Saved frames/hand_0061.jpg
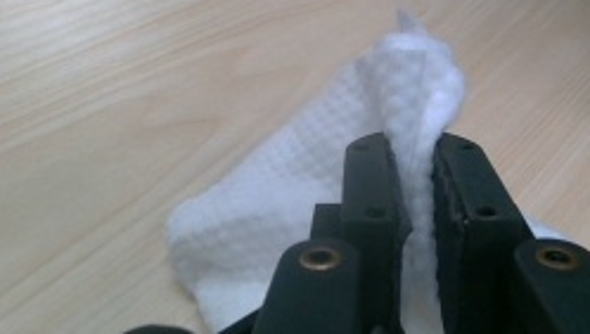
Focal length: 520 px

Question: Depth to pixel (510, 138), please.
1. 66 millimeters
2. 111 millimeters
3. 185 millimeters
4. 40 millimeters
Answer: 3. 185 millimeters

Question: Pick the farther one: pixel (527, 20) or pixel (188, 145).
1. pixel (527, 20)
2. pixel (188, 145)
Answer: 1. pixel (527, 20)

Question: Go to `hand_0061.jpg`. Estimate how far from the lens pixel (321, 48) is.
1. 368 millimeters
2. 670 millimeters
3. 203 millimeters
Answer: 3. 203 millimeters

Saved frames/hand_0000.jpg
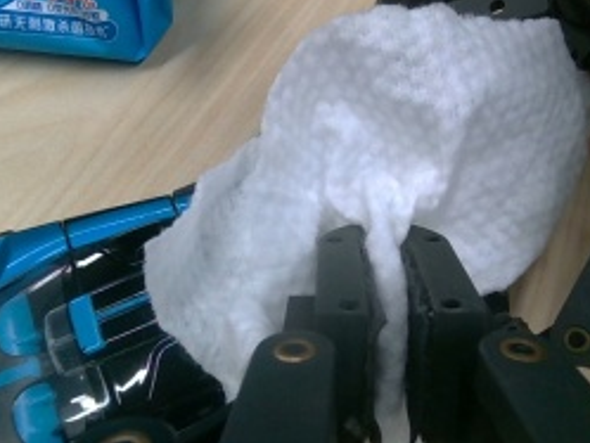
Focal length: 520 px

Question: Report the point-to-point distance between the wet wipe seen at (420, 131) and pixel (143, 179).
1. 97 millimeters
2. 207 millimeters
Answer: 1. 97 millimeters

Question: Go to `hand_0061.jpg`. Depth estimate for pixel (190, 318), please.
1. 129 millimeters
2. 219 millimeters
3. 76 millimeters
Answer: 1. 129 millimeters

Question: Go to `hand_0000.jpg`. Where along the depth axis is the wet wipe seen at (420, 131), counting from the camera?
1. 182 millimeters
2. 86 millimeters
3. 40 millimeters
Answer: 2. 86 millimeters

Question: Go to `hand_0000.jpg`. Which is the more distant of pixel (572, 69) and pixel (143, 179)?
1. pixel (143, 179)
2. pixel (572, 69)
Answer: 1. pixel (143, 179)

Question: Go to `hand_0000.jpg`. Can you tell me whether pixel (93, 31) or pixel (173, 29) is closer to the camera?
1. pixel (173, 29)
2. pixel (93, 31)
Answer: 2. pixel (93, 31)

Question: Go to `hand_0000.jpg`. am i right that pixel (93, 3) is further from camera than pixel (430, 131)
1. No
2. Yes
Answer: 2. Yes

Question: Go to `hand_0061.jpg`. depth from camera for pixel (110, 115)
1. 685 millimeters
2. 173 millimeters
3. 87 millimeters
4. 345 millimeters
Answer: 2. 173 millimeters

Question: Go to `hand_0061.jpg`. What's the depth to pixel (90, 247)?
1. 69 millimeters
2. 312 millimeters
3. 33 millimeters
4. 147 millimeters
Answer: 4. 147 millimeters

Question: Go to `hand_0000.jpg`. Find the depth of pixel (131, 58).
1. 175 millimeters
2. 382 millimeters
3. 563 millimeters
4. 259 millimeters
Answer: 1. 175 millimeters

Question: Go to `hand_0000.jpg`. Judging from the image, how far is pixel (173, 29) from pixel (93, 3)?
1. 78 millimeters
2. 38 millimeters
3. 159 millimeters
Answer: 2. 38 millimeters

